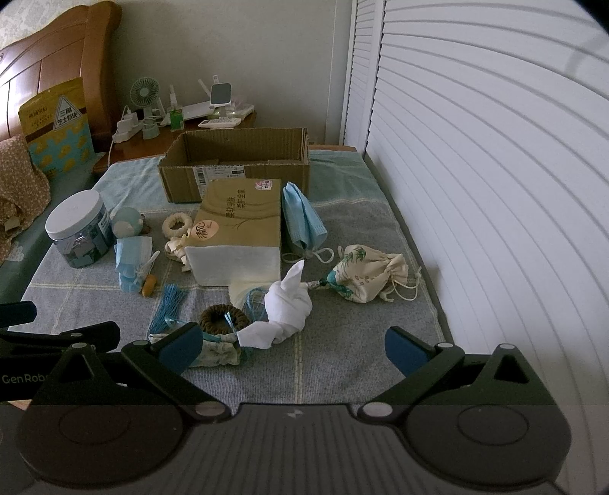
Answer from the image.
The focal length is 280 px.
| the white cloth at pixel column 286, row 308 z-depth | 253 mm. |
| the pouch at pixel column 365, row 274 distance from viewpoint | 284 mm. |
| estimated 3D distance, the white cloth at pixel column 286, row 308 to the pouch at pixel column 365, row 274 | 90 mm. |
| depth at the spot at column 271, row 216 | 301 mm. |
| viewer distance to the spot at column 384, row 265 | 291 mm. |
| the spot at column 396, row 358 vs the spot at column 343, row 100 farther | The spot at column 343, row 100. |
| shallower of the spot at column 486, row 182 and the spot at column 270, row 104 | The spot at column 486, row 182. |
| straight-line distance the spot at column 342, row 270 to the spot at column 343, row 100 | 892 mm. |
